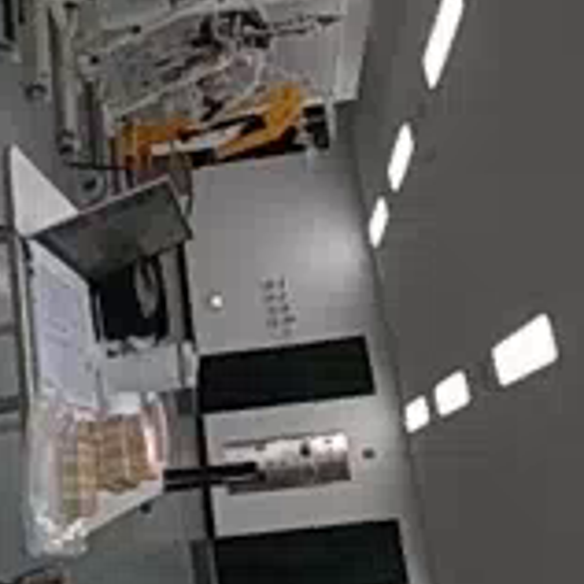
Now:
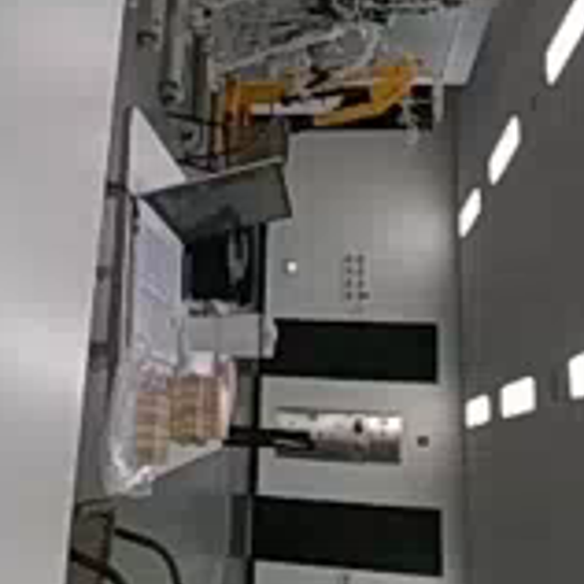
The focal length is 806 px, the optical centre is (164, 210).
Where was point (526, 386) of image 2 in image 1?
[458, 381]
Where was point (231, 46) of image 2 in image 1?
[123, 90]
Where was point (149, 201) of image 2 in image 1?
[42, 241]
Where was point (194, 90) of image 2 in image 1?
[91, 138]
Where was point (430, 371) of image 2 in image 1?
[366, 383]
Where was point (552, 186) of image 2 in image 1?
[449, 185]
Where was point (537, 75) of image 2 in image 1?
[419, 81]
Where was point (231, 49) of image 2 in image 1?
[124, 93]
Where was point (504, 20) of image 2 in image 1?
[380, 34]
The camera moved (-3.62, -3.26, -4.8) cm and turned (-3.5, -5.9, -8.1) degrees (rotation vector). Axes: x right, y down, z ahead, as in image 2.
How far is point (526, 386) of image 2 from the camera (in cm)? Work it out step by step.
Match in image 1: (458, 381)
Lens distortion: small
Without the rotation = (458, 381) rotated by (3.5, 5.9, 8.1) degrees = (526, 383)
Disparity in y = 383 - 386 = -3 px, too small to triangulate
Depth by eye ≈ 712.9 cm
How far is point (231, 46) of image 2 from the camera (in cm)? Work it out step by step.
Match in image 1: (123, 90)
Lens distortion: small
Without the rotation = (123, 90) rotated by (3.5, 5.9, 8.1) degrees = (227, 40)
Disparity in y = 40 - 46 = -6 px, too small to triangulate
Depth by eye ≈ 583.4 cm
